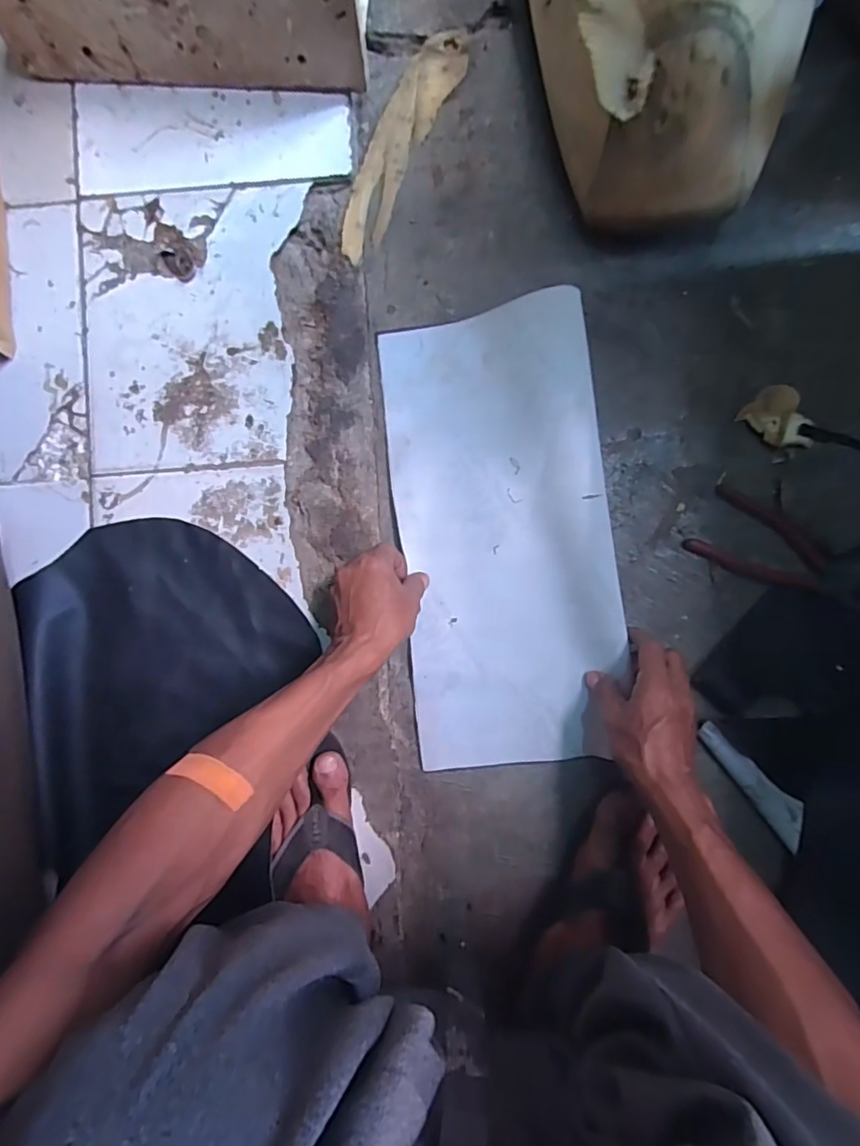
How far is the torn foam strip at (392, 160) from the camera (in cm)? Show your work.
Opposite edges: (456, 30), (342, 254)
Physical size ≈ 26.4 cm
Apparent size = √((456 − 342)² + (254 − 30)²) = 251 px
Focal length ≈ 550 px
Distance from the camera = focal length × physical size ÷ apparent size = 550 × 26.4 ÷ 251 = 57.8 cm
